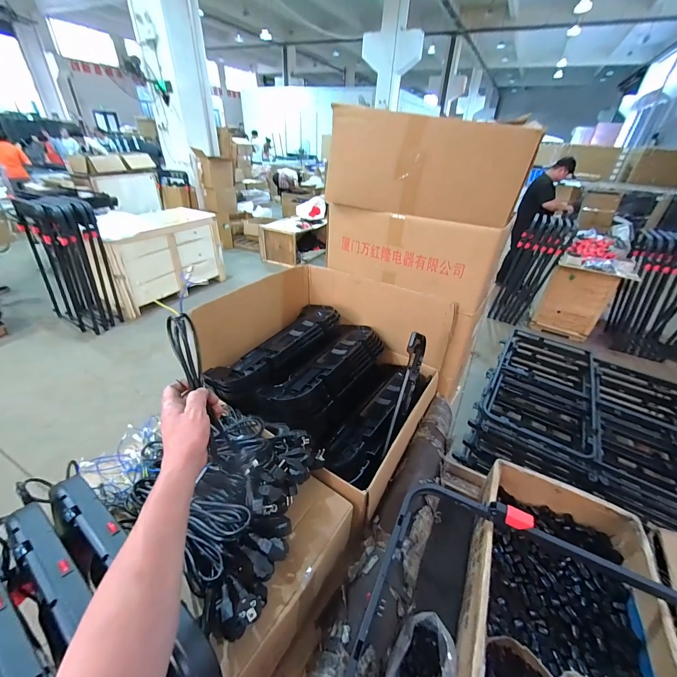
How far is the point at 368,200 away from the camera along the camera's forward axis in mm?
926

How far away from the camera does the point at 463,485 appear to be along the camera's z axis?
3.408ft

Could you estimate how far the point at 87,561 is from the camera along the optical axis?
0.49 meters

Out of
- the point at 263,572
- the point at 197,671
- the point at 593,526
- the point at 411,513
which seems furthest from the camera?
the point at 593,526

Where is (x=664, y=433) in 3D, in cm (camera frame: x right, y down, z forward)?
(161.5, 47.0, 150.6)

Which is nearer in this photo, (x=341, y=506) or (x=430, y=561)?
(x=341, y=506)

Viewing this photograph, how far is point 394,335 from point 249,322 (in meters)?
0.50

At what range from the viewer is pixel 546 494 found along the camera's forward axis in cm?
83.6

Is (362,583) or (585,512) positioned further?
(585,512)

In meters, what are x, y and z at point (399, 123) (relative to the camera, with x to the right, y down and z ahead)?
(0.154, -0.542, 0.770)

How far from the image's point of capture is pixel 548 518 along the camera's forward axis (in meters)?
0.83

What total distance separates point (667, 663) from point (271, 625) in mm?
726

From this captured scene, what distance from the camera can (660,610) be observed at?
1.967ft

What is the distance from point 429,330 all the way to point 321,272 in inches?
16.93

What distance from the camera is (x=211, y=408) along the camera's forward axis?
1.707 ft

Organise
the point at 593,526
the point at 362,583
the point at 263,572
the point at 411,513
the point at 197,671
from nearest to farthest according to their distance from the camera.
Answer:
the point at 197,671 → the point at 263,572 → the point at 362,583 → the point at 411,513 → the point at 593,526

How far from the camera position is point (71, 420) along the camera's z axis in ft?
5.80

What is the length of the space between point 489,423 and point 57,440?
225.5 cm

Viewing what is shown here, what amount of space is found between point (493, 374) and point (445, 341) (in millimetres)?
1031

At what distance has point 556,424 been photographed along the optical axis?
5.799 ft

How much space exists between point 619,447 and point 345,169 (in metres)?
2.02

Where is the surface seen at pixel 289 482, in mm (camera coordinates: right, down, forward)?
(-102, 300, 646)

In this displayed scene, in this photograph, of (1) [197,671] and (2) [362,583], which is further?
(2) [362,583]
